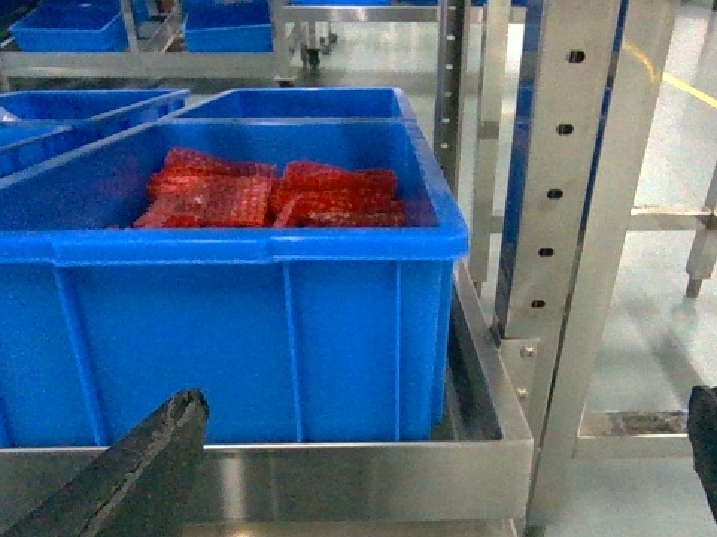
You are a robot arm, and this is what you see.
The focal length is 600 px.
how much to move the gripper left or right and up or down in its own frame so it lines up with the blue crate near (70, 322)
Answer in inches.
Left 8.0 in, then down 5.2 in
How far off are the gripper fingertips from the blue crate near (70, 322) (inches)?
About 12.8 in
